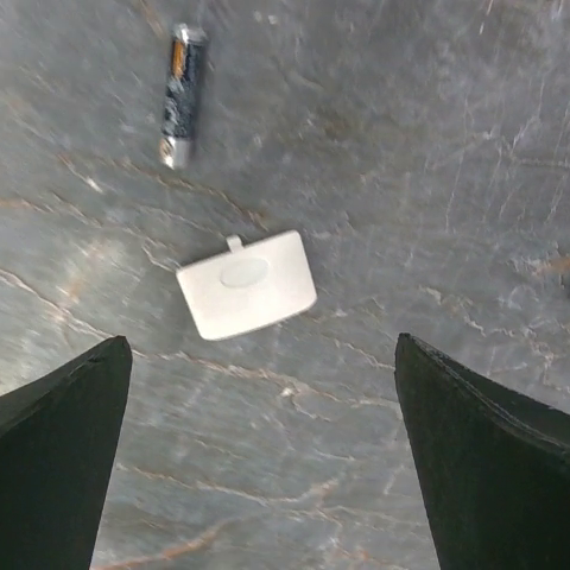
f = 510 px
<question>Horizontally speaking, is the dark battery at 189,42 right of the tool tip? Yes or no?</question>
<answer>No</answer>
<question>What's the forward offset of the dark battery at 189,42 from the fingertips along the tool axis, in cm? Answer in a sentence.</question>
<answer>Along the tool axis, the dark battery at 189,42 sits beyond the tool tip by 7.0 cm.</answer>
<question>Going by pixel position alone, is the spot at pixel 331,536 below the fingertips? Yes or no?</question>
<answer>Yes.</answer>
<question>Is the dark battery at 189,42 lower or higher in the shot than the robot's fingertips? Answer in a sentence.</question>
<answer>In the shot, the dark battery at 189,42 appears higher than the robot's fingertips.</answer>
